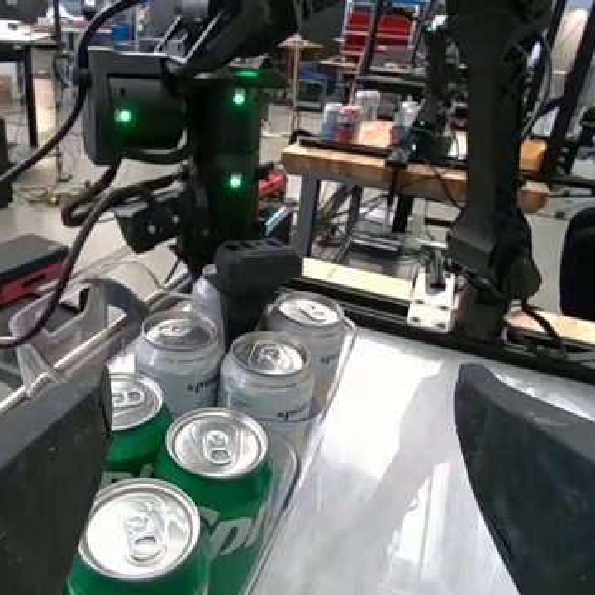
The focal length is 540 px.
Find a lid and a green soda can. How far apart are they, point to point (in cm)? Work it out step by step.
Lid: at (217, 438), depth: about 28.5 cm
Green soda can: at (142, 418), depth: about 29.6 cm
Offset in the image plane: about 4.2 cm
Depth offset = 29.6 - 28.5 = 1.1 cm
Total distance = sqrt(offset in the image plane^2 + depth offset^2) = sqrt(4.2^2 + 1.1^2) = 4.3 cm
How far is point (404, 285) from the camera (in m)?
0.759
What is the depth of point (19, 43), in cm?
390.2
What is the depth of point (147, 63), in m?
0.347
